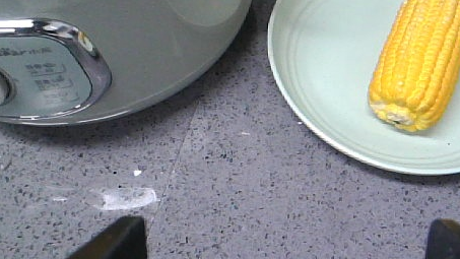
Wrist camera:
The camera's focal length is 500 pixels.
Which side of the gripper, right or left, faces away from the corn in the camera image? -> left
Poking the corn so it moves toward the image's vertical centre line: right or left side? -> right
